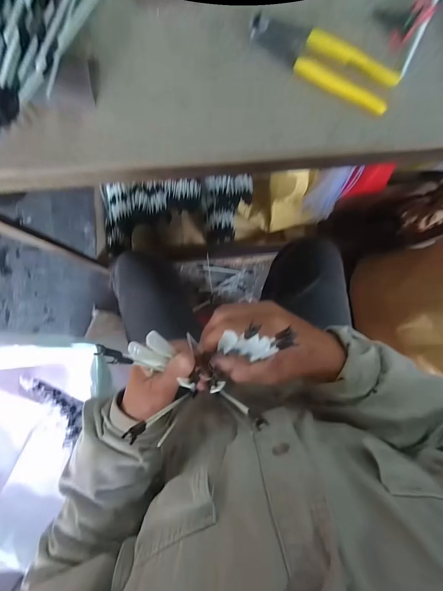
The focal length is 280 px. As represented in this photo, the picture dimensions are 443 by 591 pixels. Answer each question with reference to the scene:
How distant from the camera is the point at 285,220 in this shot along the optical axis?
905 millimetres

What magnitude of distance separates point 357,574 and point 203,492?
0.313 feet

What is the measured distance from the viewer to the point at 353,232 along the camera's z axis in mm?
1114

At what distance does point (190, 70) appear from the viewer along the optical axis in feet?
0.973

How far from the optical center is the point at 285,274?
1.920ft

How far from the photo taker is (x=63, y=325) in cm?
105.4

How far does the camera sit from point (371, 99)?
0.984 feet

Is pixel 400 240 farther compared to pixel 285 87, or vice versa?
pixel 400 240

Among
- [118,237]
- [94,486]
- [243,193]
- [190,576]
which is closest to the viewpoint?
[190,576]

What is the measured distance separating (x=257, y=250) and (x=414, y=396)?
3.309 feet

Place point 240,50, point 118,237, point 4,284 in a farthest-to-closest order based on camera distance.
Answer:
point 4,284
point 118,237
point 240,50

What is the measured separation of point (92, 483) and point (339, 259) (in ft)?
1.744

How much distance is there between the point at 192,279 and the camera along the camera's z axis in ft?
3.543

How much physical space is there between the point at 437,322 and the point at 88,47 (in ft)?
2.706

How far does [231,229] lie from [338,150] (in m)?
0.666

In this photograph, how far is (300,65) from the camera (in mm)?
295

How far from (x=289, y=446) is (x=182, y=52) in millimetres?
393

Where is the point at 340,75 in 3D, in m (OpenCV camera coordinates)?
(0.127, -0.234, 0.299)

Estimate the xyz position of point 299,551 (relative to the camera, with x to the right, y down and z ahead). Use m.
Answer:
(0.040, 0.130, 0.143)

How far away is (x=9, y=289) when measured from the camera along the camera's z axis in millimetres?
1078

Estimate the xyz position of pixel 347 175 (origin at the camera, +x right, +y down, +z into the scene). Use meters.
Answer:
(0.311, -0.296, 0.693)

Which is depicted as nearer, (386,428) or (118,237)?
(386,428)

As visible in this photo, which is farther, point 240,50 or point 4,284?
point 4,284
